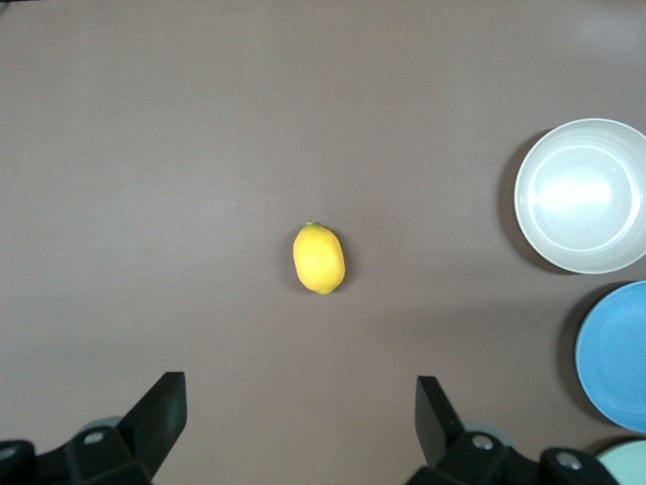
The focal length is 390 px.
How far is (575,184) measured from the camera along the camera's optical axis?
51.1 centimetres

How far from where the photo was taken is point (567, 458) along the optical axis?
0.315 ft

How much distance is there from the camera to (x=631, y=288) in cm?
50.4

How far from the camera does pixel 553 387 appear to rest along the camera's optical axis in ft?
1.72

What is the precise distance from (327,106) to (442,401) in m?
0.47

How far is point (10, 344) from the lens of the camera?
0.55 meters

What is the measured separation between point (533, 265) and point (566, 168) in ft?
0.44

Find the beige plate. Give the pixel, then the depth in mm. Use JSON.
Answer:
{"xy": [525, 202], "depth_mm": 509}

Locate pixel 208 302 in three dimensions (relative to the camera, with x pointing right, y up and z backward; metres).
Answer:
(-0.162, -0.076, -0.536)

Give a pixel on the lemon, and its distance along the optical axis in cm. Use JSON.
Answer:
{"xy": [320, 259], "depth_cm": 46.8}

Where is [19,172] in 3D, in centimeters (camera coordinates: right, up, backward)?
(-42.6, 10.4, -53.9)

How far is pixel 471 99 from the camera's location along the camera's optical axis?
1.703ft

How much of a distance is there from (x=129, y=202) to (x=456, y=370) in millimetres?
502

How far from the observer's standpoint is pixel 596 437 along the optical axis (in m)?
0.52

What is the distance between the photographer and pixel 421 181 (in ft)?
1.72

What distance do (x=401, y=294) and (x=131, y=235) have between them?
1.239 feet
